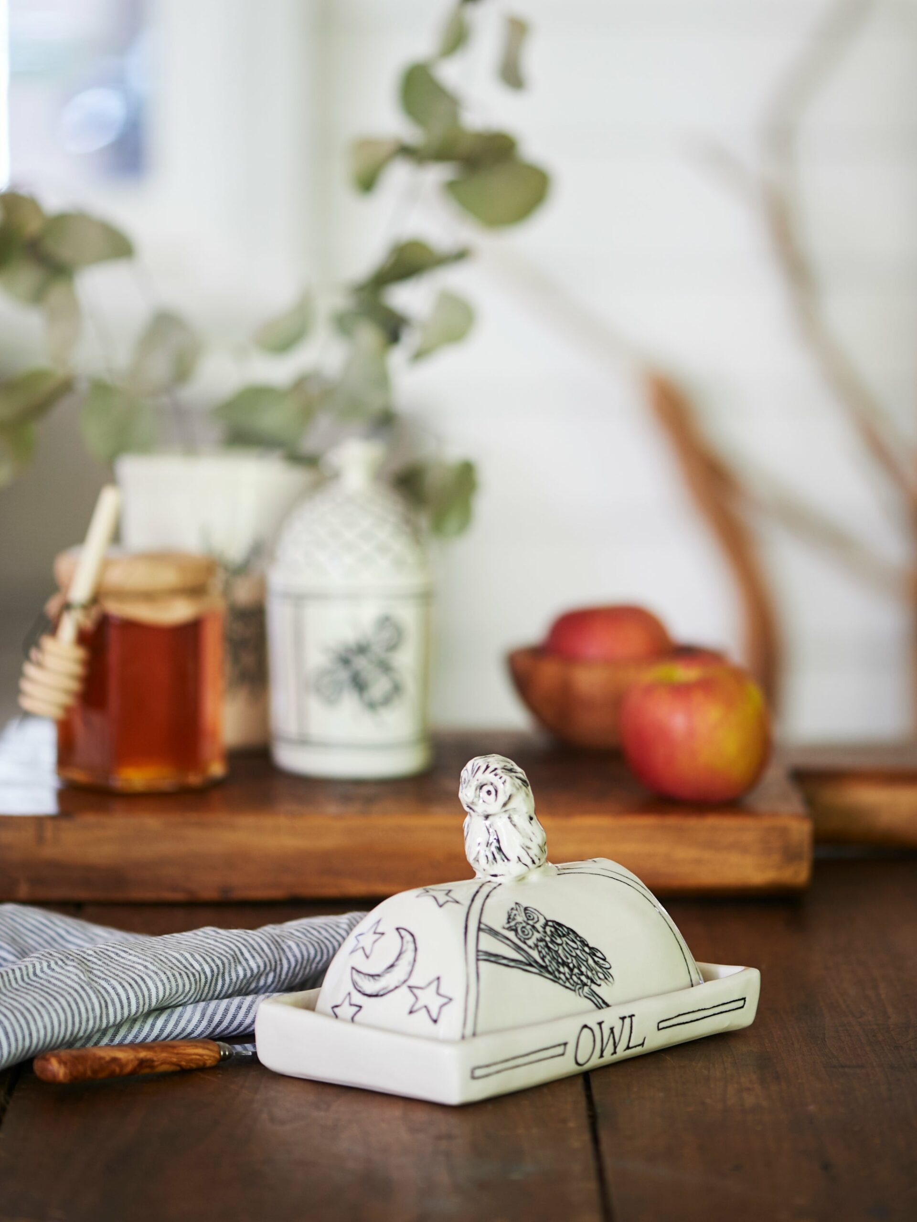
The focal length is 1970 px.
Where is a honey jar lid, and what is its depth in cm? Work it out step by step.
Location: (147, 585)
Opposite edges: (57, 581), (218, 589)
Size in pixels = sqrt((218 - 57)**2 + (589 - 581)**2) = 161 px
Physical size ~ 8.5 cm
Depth = focal length * physical size / size in pixels = 1970 * 8.5 / 161 = 104.0 cm
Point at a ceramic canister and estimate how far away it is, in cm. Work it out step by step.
Location: (348, 629)
Opposite edges: (348, 776), (351, 441)
Size in pixels = sqrt((351 - 348)**2 + (776 - 441)**2) = 335 px
Physical size ~ 18.6 cm
Depth = focal length * physical size / size in pixels = 1970 * 18.6 / 335 = 109.4 cm
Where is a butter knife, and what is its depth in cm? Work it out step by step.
Location: (137, 1059)
Opposite edges: (32, 1067), (254, 1050)
Size in pixels = sqrt((254 - 32)**2 + (1067 - 1050)**2) = 223 px
Physical size ~ 8.5 cm
Depth = focal length * physical size / size in pixels = 1970 * 8.5 / 223 = 75.1 cm
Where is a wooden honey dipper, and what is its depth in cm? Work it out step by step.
Location: (61, 648)
Opposite edges: (39, 716), (115, 487)
Size in pixels = sqrt((115 - 39)**2 + (716 - 487)**2) = 241 px
Physical size ~ 12.4 cm
Depth = focal length * physical size / size in pixels = 1970 * 12.4 / 241 = 101.4 cm
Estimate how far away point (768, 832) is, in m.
0.985
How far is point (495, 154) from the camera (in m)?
1.149
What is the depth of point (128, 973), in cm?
78.7
